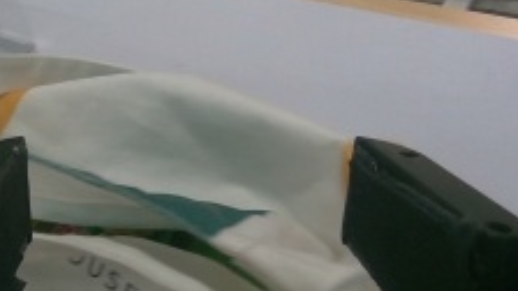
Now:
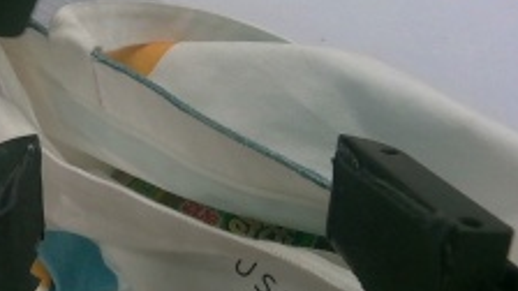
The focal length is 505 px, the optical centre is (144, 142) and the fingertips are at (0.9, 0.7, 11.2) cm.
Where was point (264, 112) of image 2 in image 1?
[111, 135]
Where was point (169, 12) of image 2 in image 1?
[22, 63]
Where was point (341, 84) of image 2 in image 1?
[166, 100]
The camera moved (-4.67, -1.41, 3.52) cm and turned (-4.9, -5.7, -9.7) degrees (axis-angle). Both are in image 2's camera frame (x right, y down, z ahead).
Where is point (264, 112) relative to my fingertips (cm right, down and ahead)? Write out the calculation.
Same point in image 1: (111, 135)
Lens distortion: small
Without the rotation = (111, 135) rotated by (4.9, 5.7, 9.7) degrees = (166, 91)
Shift in x = 166 − 264 = -98 px
Pixels from centre = 166 − 144 = 22 px
Depth = (focal length × move right − pixels from centre × move ahead) / shift = (505 × (-4.67) − 22 × 3.52) / (-98) = (-2358.35 − 77.44) / (-98) = -2435.79 / (-98) = 24.9 cm
Right of the camera = (x − centre x) × depth / focal length = (264 − 144) × 24.9 / 505 = 5.9 cm
Down from the camera = (y − centre y) × depth / focal length = (112 − 142) × 24.9 / 505 = -1.5 cm
From the fingertips = (right, down, depth) − fingertips = (5.9, -1.5, 24.9) − (0.9, 0.7, 11.2) = (5.0, -2.2, 13.7) cm
If I closed now, would that point be between the fingertips? no
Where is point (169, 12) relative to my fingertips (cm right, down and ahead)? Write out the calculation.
Same point in image 1: (22, 63)
Lens distortion: small
Without the rotation = (22, 63) rotated by (4.9, 5.7, 9.7) degrees = (91, 5)
Shift in x = 91 − 169 = -78 px
Pixels from centre = 91 − 144 = -53 px
Depth = (focal length × move right − pixels from centre × move ahead) / shift = (505 × (-4.67) − (-53) × 3.52) / (-78) = (-2358.35 − (-186.56)) / (-78) = -2171.79 / (-78) = 27.8 cm
Right of the camera = (x − centre x) × depth / focal length = (169 − 144) × 27.8 / 505 = 1.4 cm
Down from the camera = (y − centre y) × depth / focal length = (12 − 142) × 27.8 / 505 = -7.2 cm
From the fingertips = (right, down, depth) − fingertips = (1.4, -7.2, 27.8) − (0.9, 0.7, 11.2) = (0.5, -7.9, 16.6) cm
If I closed now, would that point be between the fingertips? no
